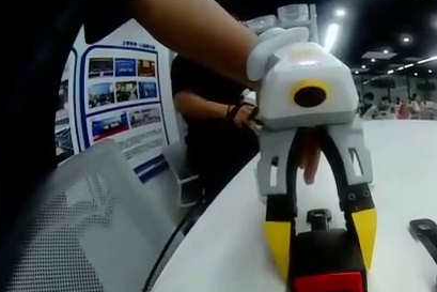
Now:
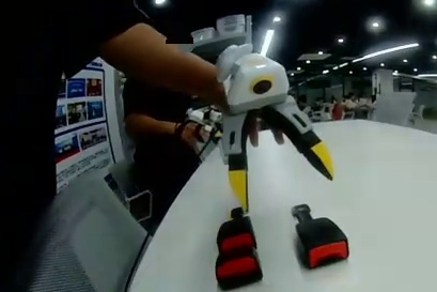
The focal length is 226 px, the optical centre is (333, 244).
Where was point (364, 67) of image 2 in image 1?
[429, 70]
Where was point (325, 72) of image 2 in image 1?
[390, 72]
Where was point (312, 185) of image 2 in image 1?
[420, 189]
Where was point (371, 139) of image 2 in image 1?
out of view
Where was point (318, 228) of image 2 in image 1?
out of view
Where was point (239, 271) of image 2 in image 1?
out of view
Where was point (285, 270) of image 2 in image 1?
out of view
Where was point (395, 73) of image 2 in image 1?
out of view
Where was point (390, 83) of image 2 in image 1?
out of view
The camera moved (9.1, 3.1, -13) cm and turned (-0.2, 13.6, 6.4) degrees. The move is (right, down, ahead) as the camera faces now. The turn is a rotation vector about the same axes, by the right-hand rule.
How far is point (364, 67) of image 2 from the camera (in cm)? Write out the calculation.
In image 1: (429, 70)
Lens distortion: too large to triangulate
Depth ≈ 462.5 cm
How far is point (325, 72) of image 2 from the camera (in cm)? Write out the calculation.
In image 1: (390, 72)
Lens distortion: too large to triangulate
Depth ≈ 474.8 cm
